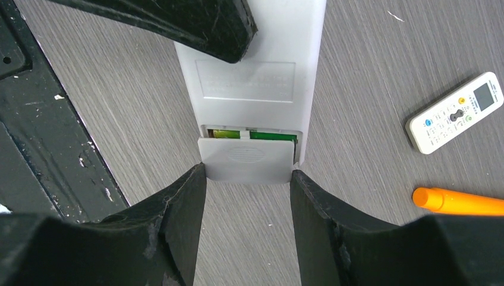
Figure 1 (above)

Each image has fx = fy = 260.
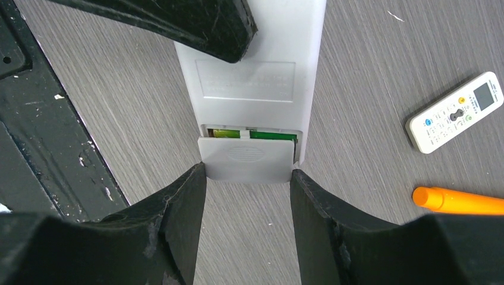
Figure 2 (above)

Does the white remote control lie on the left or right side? Right.
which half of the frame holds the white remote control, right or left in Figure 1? Right.
